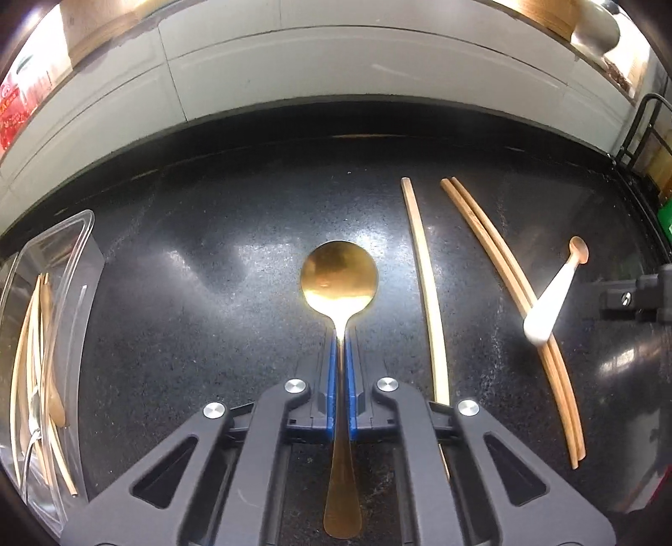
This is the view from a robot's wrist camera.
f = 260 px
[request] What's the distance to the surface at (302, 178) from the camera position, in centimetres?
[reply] ~19.8 centimetres
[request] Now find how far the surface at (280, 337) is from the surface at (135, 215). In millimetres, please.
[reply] ~196 millimetres
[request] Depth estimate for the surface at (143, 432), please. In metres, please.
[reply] ~0.098 metres
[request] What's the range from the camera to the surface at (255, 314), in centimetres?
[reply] ~13.9 centimetres
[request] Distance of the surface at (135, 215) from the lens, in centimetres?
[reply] ~18.9 centimetres
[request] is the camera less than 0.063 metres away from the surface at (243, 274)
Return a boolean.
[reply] False
